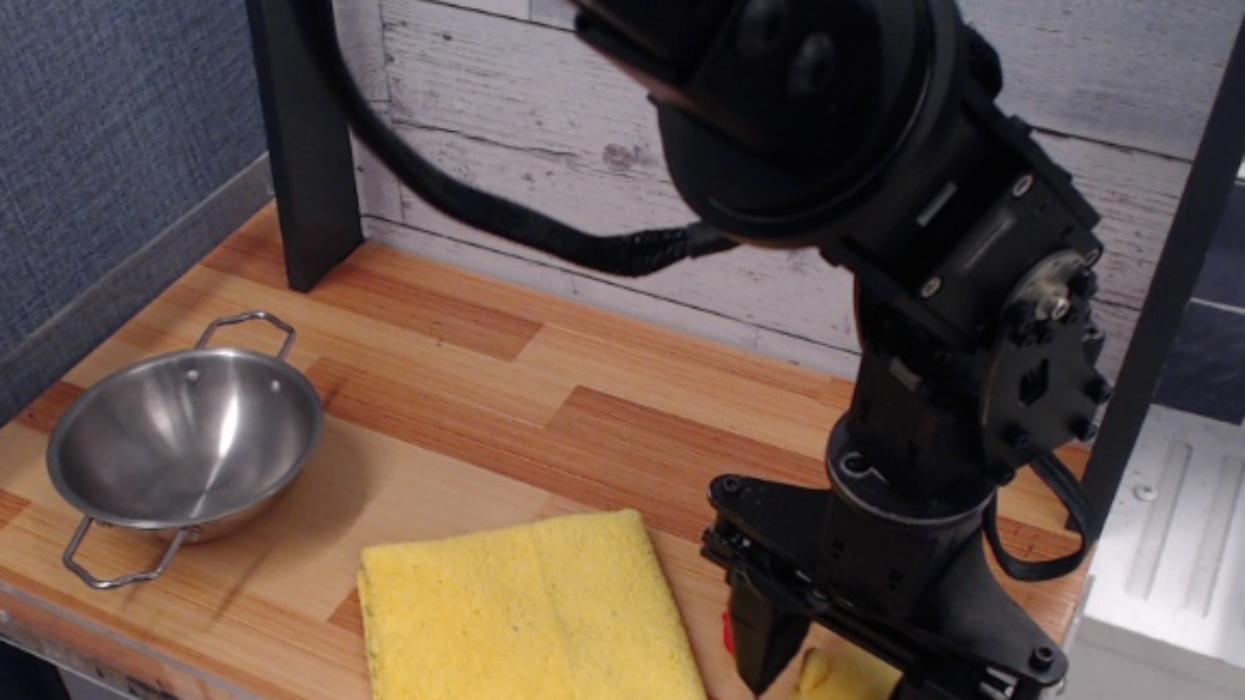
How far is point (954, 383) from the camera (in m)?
0.279
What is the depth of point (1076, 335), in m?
0.265
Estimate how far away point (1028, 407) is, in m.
0.277
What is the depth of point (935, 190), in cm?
22.1
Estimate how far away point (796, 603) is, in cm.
37.1
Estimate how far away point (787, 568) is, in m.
0.369
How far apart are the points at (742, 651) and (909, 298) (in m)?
0.177
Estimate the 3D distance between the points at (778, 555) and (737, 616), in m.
0.024
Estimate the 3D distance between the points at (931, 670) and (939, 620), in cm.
1.8
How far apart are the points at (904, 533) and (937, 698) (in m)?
0.053
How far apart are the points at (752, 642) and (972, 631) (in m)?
0.068
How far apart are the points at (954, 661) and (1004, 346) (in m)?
0.114
